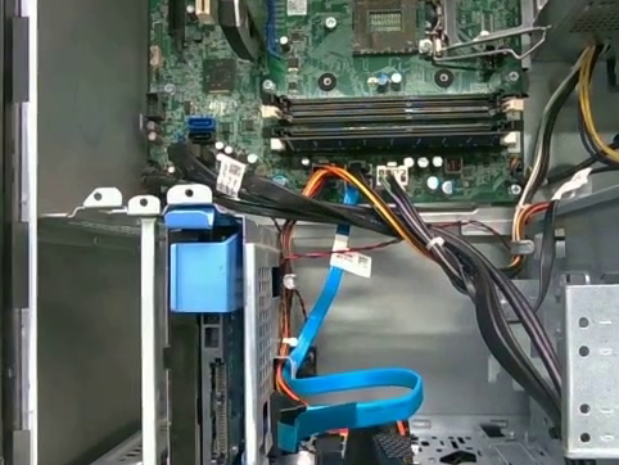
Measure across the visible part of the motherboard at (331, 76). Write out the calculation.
Actual span ≈ 24.5 cm
Edge pixels: (150, 76), (524, 76)
Apparent span = 524 − 150 = 374 px
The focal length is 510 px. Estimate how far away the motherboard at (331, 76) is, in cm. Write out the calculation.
Distance = focal length × actual span ÷ apparent span = 510 × 24.5 ÷ 374 = 33.4 cm
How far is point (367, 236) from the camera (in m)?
0.291
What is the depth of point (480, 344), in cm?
34.0
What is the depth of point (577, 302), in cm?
17.7
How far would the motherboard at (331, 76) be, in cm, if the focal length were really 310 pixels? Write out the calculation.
Distance = focal length × actual span ÷ apparent span = 310 × 24.5 ÷ 374 = 20.3 cm
